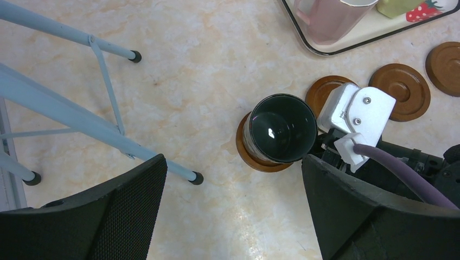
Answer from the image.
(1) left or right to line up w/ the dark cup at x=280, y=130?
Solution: Right.
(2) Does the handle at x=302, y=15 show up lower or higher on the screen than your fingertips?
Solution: Higher.
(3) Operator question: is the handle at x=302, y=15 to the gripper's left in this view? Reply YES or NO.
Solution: NO.
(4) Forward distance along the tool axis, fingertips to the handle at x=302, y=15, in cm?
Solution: Approximately 31.5 cm.
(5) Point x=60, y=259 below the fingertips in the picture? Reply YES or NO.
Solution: YES.
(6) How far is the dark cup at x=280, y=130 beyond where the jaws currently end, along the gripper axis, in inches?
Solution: Approximately 6.4 in.
